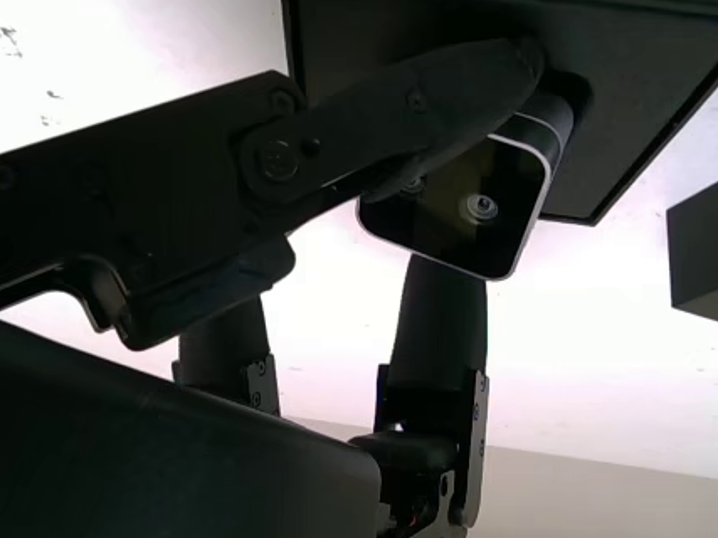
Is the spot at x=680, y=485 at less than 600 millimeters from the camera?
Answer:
no
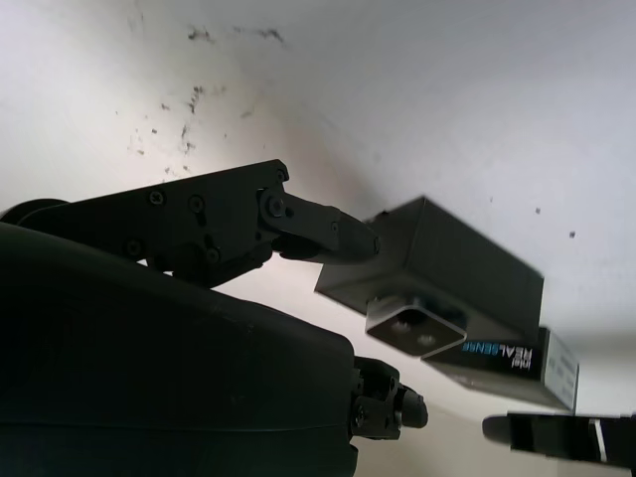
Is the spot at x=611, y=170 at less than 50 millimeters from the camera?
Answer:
no
